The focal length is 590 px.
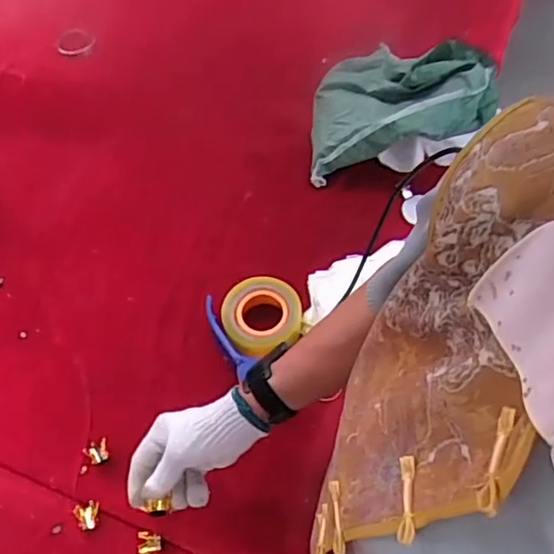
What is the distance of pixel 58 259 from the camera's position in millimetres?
924

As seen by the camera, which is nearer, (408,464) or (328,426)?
(408,464)

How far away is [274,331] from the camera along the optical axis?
810 mm

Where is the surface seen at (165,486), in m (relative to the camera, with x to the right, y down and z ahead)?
(-0.118, 0.223, 0.631)

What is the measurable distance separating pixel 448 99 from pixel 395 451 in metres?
0.68

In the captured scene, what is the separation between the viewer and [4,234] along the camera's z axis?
95.9 cm

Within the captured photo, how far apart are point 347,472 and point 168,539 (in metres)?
0.41

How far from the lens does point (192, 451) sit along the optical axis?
614mm

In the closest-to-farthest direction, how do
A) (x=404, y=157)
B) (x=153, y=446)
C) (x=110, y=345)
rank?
(x=153, y=446)
(x=110, y=345)
(x=404, y=157)

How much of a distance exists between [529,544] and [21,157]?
3.277ft

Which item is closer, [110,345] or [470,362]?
[470,362]

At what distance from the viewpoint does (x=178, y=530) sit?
0.71 metres

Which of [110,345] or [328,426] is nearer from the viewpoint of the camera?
[328,426]

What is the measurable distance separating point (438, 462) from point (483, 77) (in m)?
0.73

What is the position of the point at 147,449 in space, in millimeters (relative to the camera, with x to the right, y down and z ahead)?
(-142, 189, 652)

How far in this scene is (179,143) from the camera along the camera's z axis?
1135 millimetres

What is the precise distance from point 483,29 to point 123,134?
0.76 meters

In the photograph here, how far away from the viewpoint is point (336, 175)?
38.33 inches

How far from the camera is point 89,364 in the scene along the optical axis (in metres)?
0.85

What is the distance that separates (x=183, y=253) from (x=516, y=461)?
0.72 metres

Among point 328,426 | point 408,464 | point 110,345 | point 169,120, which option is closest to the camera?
point 408,464

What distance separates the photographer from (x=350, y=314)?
1.905 feet

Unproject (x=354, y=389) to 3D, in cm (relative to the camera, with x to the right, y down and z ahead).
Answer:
(5.9, 8.6, 45.2)
